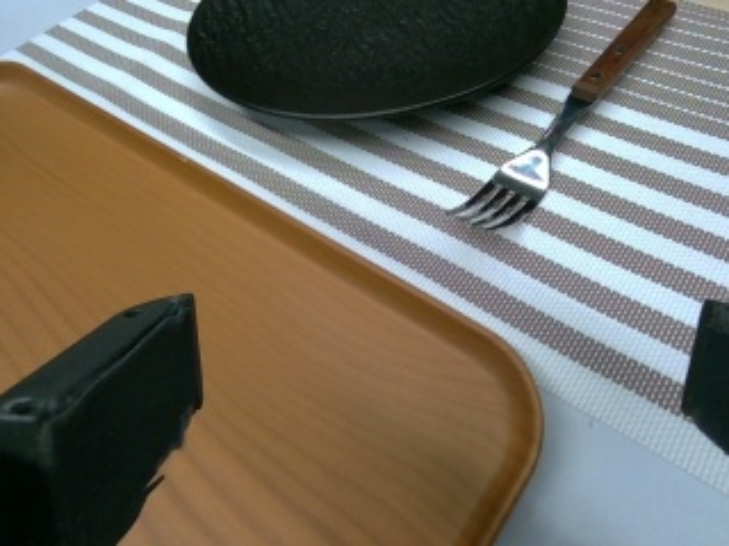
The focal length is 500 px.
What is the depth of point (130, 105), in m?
0.275
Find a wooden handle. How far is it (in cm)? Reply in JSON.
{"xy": [645, 28], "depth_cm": 25.7}
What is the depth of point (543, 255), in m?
0.193
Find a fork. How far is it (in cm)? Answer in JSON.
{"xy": [504, 201], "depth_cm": 21.0}
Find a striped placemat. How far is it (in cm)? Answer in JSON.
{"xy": [682, 219], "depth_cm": 19.7}
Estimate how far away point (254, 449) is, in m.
0.157
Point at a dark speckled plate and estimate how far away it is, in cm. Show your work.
Position in the image: (336, 60)
Edge pixels: (192, 59), (531, 59)
Span in the image = 531 - 192 = 339 px
Real span ≈ 17.2 cm
Distance = focal length * real span / span in the image = 500 * 17.2 / 339 = 25.4 cm
